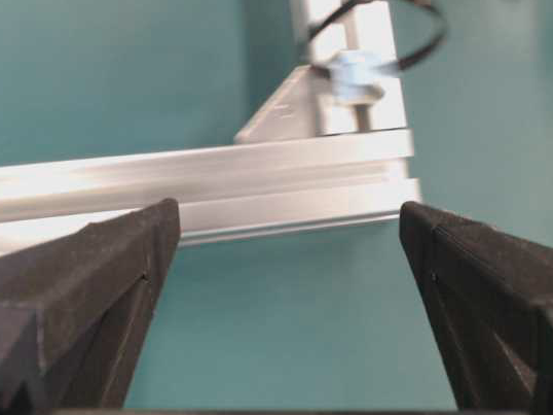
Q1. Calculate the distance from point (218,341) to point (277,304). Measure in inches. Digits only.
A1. 1.0

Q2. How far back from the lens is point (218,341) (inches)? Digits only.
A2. 9.4

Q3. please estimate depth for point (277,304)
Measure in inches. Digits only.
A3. 9.6

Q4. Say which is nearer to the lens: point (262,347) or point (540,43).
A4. point (262,347)

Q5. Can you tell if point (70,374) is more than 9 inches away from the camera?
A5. no

